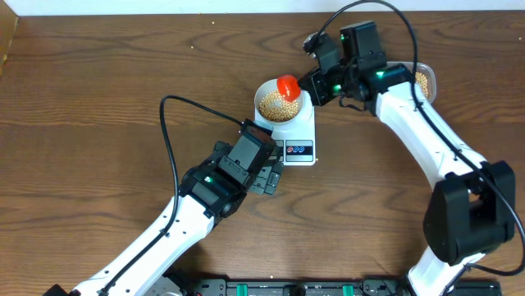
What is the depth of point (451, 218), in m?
0.45
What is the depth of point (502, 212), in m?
0.46
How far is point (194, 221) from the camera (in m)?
0.49
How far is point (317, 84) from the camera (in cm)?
72.9
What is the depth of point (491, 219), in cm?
47.5
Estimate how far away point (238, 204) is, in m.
0.56
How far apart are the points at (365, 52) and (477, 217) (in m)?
0.31
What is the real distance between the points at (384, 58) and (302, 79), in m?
0.21
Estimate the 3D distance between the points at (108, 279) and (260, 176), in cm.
33.1
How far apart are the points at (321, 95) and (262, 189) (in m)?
0.22
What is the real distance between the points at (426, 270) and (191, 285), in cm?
41.9
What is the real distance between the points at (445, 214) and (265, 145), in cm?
26.1
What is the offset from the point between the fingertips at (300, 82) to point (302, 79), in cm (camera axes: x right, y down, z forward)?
0.2, -0.4, -1.9
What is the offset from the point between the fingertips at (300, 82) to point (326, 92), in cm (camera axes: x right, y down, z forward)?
4.2, 3.5, -8.8
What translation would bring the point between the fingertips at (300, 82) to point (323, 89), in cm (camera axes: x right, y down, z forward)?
3.6, 2.9, -9.3
